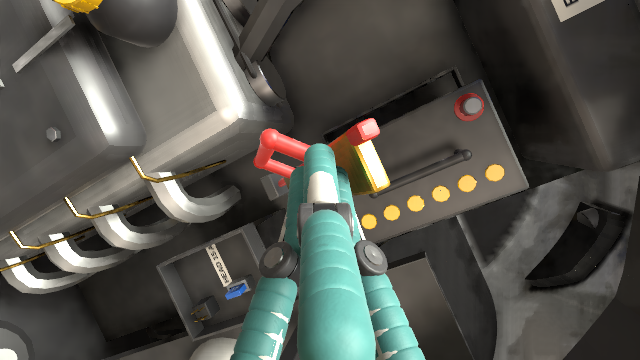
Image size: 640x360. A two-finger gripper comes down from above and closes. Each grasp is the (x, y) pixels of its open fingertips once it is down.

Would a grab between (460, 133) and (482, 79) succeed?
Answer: Yes

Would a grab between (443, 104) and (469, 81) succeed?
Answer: No

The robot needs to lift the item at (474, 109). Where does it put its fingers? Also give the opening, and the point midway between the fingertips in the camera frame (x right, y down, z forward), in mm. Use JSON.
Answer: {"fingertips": [[461, 88], [475, 124]], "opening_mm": 42, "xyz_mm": [160, -79, 314]}

